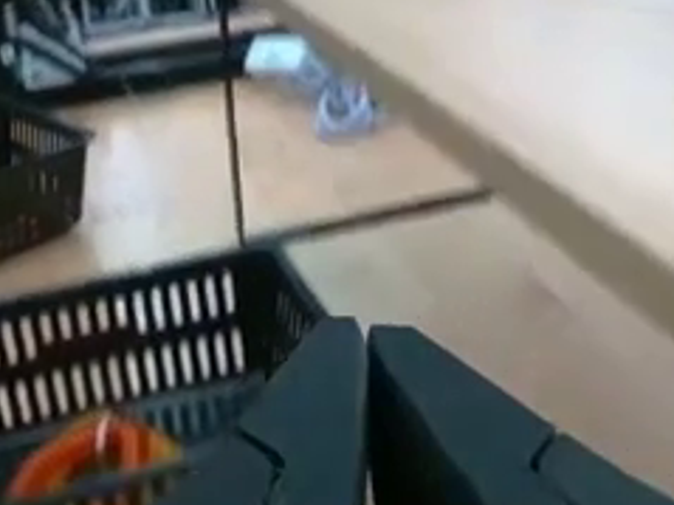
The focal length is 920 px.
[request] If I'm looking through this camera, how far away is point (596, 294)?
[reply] 0.404 metres
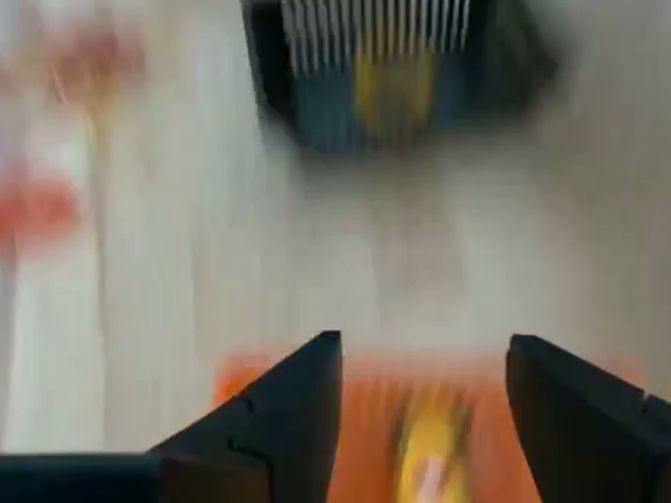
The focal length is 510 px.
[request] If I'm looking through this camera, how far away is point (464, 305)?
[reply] 0.256 metres
